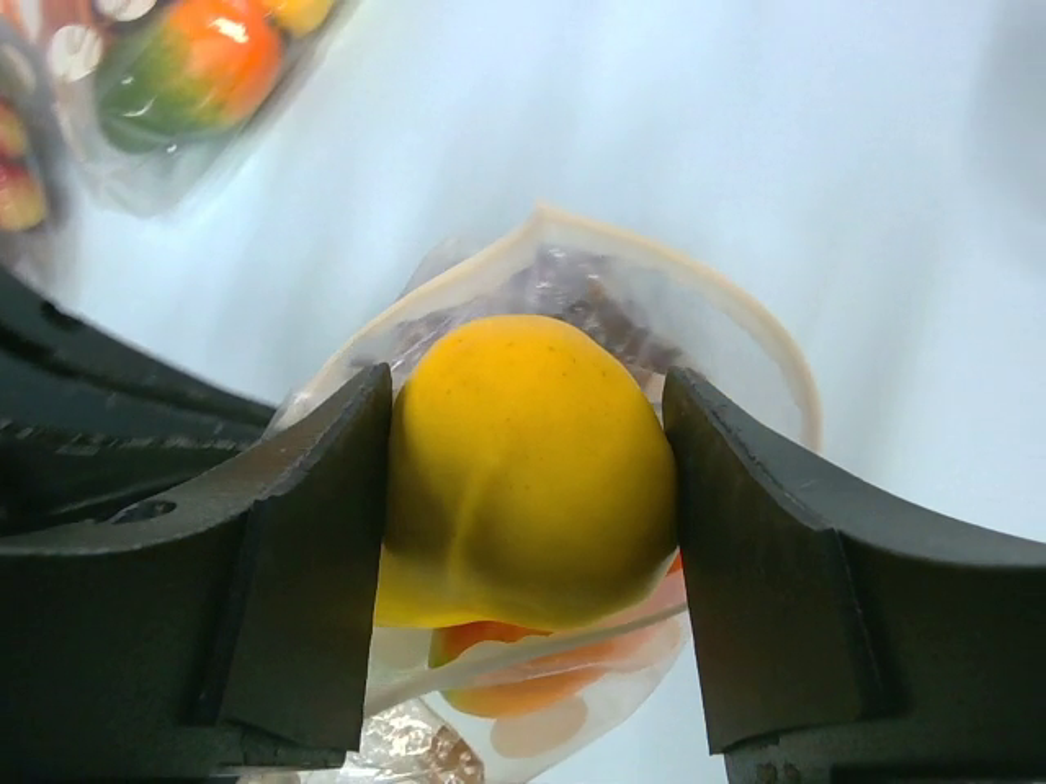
What's the z-distance of the yellow pear-like fruit near 531,466 from the camera? Roughly is fine. Don't use digits.
=> four inches
For my lab report, what is the width of the yellow pear-like fruit near 531,466? Roughly is fine. Don't use digits.
=> two inches
